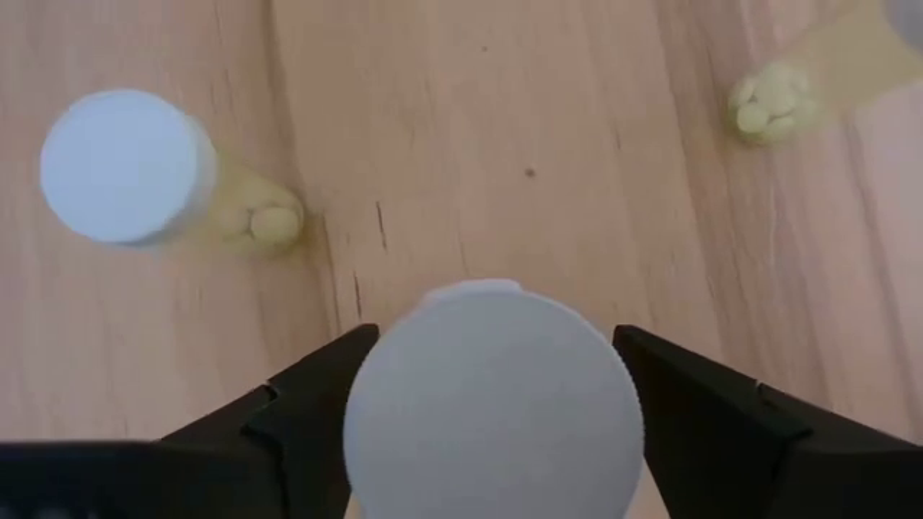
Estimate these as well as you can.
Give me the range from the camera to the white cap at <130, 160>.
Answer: 8 cm
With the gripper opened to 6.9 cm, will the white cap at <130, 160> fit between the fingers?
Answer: yep
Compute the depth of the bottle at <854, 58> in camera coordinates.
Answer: 10 cm
